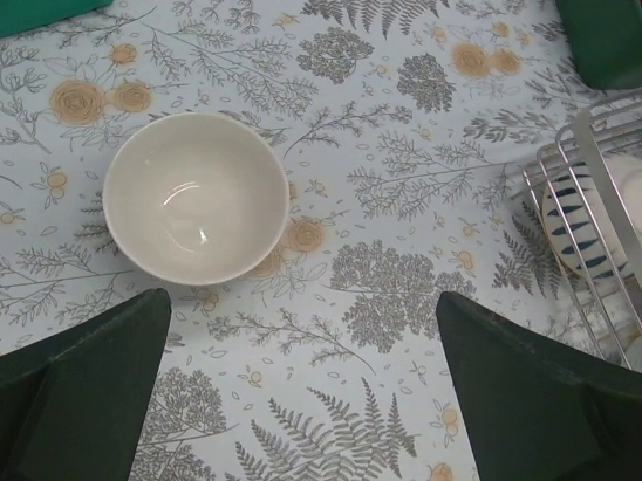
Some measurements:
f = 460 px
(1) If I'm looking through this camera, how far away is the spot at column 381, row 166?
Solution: 15.8 in
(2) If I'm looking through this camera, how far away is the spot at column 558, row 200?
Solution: 14.8 in
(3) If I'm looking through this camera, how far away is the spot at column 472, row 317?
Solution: 4.8 in
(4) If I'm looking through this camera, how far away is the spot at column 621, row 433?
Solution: 2.5 in
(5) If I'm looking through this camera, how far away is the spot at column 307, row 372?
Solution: 13.4 in
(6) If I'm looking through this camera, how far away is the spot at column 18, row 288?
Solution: 12.1 in
